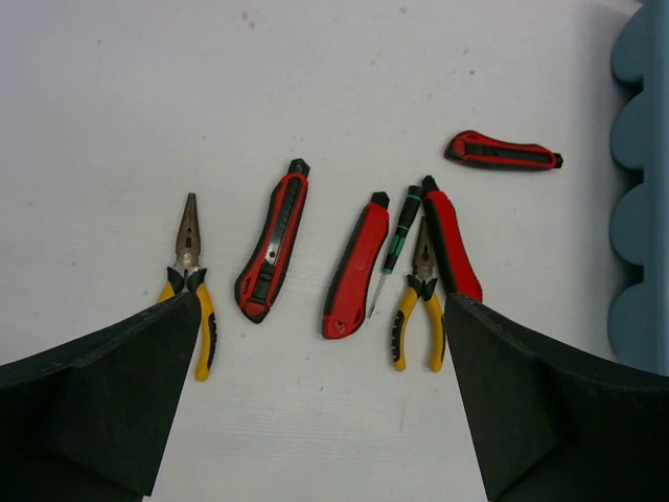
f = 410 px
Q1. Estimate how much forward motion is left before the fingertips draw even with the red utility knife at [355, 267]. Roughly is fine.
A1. Approximately 16 centimetres

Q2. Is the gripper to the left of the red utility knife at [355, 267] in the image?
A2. Yes

